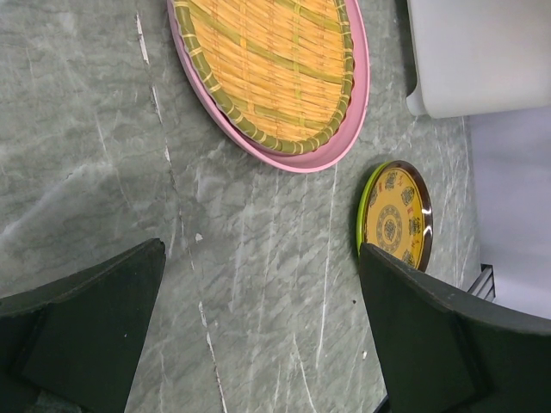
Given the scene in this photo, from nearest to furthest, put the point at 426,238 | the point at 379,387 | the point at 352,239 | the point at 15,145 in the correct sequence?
the point at 15,145 < the point at 352,239 < the point at 379,387 < the point at 426,238

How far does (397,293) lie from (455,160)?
0.533 m

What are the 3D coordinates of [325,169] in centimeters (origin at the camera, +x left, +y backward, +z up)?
(-4.8, -31.3, 3.6)

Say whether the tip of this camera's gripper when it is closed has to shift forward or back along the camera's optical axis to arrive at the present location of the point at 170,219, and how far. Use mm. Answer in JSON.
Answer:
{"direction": "forward", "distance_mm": 58}

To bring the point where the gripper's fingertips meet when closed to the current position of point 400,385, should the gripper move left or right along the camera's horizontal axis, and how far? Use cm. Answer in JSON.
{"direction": "right", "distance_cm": 4.3}

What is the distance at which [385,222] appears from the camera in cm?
37.1

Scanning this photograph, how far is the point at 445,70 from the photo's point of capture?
37.7 centimetres

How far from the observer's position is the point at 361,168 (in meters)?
0.354

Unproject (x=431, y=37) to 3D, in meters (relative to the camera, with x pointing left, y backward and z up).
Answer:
(-0.179, -0.379, 0.195)

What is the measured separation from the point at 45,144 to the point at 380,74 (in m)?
0.343

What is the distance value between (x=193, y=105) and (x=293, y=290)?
6.48 inches

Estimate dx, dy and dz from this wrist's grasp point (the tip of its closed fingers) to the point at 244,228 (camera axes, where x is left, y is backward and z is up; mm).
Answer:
(16, -98, 3)

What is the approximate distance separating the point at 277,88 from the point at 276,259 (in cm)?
13.0

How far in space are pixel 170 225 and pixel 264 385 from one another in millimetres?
149

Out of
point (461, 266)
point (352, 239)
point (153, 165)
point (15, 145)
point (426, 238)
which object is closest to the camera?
point (15, 145)

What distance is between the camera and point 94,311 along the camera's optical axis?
9.2 cm

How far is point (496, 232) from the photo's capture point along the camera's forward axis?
2.203 ft

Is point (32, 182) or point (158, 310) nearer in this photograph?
point (32, 182)

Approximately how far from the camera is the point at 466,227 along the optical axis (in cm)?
59.1

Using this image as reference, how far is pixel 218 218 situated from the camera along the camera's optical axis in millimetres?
231

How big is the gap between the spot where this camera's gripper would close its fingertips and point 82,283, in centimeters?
7.4

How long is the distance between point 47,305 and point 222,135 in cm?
17.4

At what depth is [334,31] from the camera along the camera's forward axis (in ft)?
0.937

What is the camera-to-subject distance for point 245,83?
21.8cm

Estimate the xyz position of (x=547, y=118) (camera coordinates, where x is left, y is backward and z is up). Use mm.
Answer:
(-467, -569, 155)

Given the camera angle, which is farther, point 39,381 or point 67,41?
point 67,41

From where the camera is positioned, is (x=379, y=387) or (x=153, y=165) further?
(x=379, y=387)
